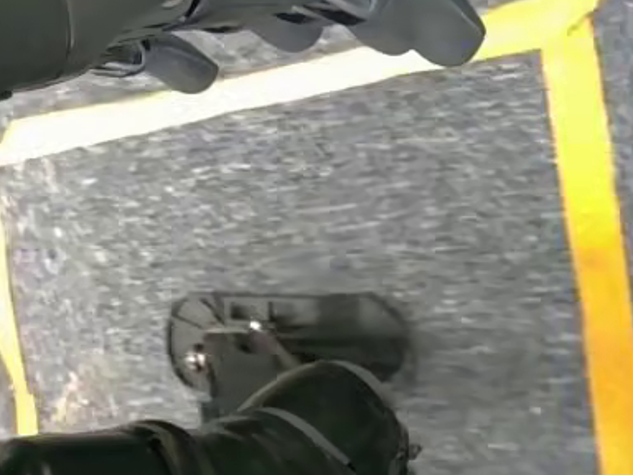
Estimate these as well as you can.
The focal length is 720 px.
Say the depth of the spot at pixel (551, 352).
22.1 cm
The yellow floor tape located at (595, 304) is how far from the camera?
21.5 cm
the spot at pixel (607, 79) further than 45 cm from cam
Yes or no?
no
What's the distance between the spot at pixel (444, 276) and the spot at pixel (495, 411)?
4.6 cm
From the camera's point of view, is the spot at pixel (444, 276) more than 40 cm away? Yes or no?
no
